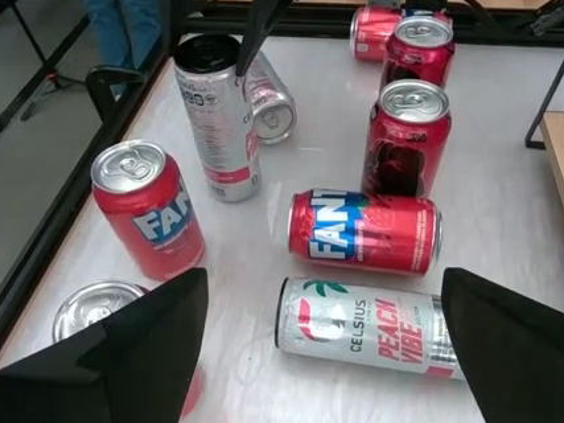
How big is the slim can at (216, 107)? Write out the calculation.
Actual span ≈ 15.4 cm
Endpoints: (203, 36), (234, 200)
Span in the image = √((234 - 203)² + (200 - 36)²) = 167 px
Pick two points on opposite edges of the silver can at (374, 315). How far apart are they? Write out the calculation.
Actual span ≈ 5.4 cm
Endpoints: (367, 364), (378, 288)
Span in the image = √((378 - 367)² + (364 - 288)²) = 77 px
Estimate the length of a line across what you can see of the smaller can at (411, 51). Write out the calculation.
Actual span ≈ 6.0 cm
Endpoints: (387, 51), (453, 51)
Span in the image = 453 - 387 = 66 px
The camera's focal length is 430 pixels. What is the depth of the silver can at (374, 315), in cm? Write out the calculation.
Depth = focal length · actual span / span in the image = 430 · 5.4 / 77 = 30.2 cm
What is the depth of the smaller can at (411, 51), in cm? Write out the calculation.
Depth = focal length · actual span / span in the image = 430 · 6.0 / 66 = 39.1 cm
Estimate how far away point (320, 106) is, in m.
0.530
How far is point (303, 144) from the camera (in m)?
0.489
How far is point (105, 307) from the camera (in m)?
0.239
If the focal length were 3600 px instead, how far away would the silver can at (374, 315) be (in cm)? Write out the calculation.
Depth = focal length · actual span / span in the image = 3600 · 5.4 / 77 = 252.5 cm
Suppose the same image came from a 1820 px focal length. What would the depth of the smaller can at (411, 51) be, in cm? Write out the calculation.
Depth = focal length · actual span / span in the image = 1820 · 6.0 / 66 = 165.5 cm
